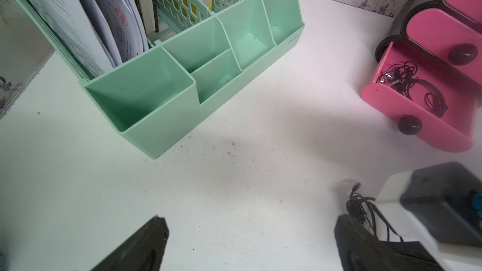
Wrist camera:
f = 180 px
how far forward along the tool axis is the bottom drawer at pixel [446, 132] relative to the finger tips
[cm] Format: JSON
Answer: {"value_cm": 18.2}
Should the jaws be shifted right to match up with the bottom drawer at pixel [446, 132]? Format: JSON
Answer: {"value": true}
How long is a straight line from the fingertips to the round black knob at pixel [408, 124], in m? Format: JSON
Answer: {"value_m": 0.323}
